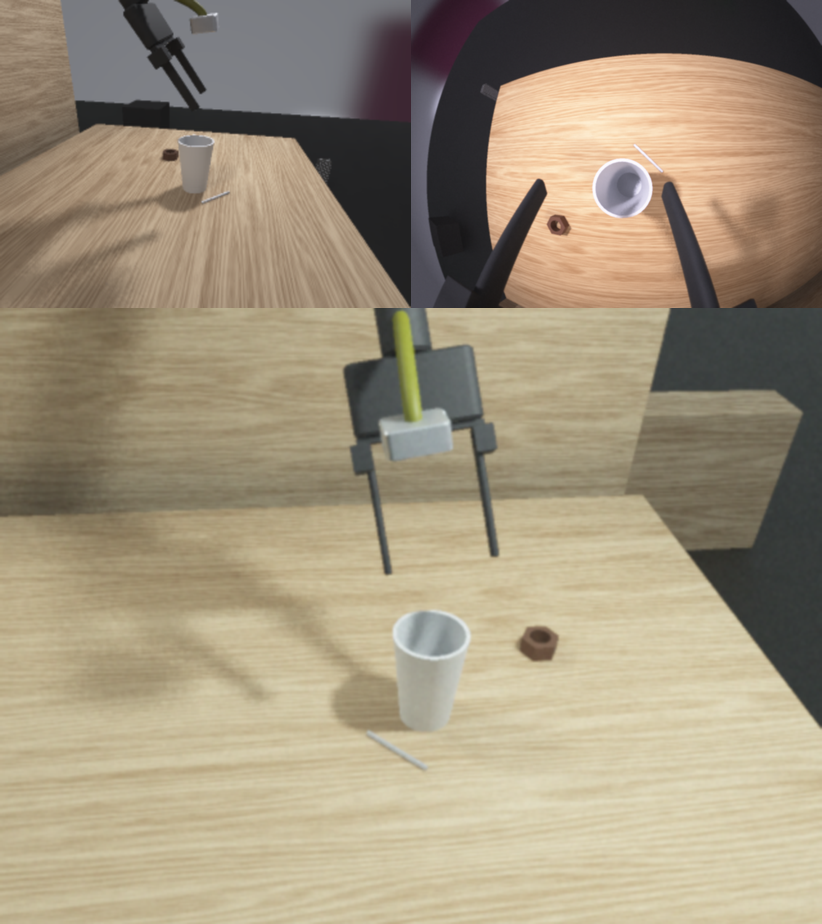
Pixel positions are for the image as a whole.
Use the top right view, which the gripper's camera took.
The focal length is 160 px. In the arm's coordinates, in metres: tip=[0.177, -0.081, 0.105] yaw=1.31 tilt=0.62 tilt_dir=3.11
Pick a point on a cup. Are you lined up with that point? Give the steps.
Cup: at (622, 188)
Spot straight below the gripper: (627, 182)
Offset right in the picture ≈ -0.009 m
Offset up in the picture ≈ -0.012 m
Picture right, in the arm's axes = (cos(yaw), sin(yaw)) = (cos(1.31), sin(1.31)) = (0.258, 0.966)
Picture up, in the arm's axes = (-sin(yaw), cos(yaw)) = (-0.966, 0.258)
Move = offset right · picture right + offset up · picture up = -0.009 · (0.258, 0.966) + (-0.012) · (-0.966, 0.258) = (0.009, -0.012) m
Target = tip + move = (0.177, -0.081) + (0.009, -0.012) = (0.186, -0.093) m
Distance to move = √(0.009² + (-0.012)²) = 0.015 m
Lined up (within 0.02 m)? 0.015 < 0.02, so yes
